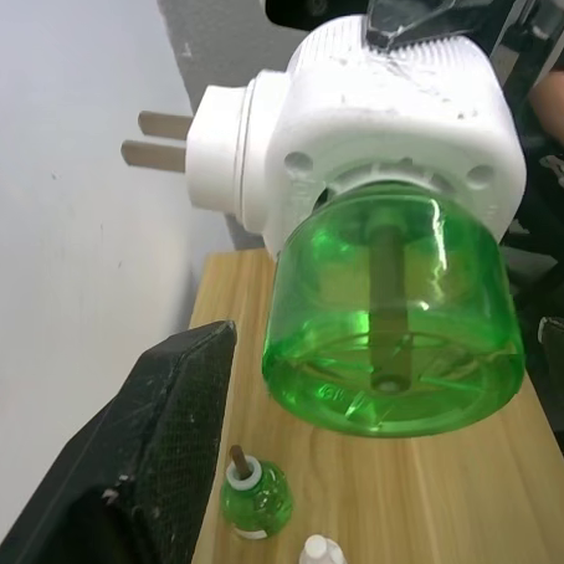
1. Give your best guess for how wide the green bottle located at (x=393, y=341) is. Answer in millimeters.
46 mm
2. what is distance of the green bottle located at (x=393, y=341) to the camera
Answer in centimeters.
9 cm
